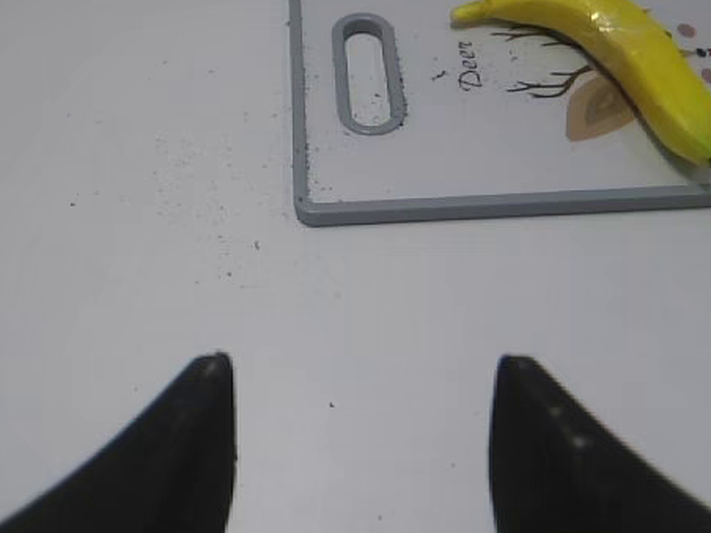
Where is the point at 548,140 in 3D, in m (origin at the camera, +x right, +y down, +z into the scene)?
(0.110, -0.072, 0.436)

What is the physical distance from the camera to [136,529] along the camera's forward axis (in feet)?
0.242

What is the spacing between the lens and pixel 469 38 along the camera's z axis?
1.600 ft

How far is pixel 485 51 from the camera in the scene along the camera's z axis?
1.576 ft

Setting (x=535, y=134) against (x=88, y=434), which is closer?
(x=88, y=434)

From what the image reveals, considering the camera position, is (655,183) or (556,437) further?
(655,183)

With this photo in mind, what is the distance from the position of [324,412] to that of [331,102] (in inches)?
7.67

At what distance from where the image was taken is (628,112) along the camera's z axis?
444mm

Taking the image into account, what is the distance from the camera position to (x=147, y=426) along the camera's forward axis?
0.309 feet

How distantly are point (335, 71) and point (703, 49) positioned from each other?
0.228 meters

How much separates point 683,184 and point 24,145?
373mm

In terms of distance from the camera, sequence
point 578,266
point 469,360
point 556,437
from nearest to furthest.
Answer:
point 556,437 → point 469,360 → point 578,266

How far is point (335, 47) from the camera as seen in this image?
48.5cm

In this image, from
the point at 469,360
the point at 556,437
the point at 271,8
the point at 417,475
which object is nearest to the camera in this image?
the point at 556,437

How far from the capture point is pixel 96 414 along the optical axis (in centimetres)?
35.6

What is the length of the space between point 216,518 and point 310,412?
0.245 m

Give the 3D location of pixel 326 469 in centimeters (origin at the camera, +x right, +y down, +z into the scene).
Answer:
(-1.3, 8.6, 33.9)

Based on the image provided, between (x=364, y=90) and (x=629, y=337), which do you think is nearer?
(x=629, y=337)

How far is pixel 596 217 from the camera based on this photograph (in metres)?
0.410

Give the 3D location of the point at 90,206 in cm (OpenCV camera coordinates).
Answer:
(-14.6, -3.3, 42.4)

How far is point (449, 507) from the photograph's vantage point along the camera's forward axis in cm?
32.9

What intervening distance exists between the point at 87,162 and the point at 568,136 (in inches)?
10.90

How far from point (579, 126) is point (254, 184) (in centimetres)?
18.9
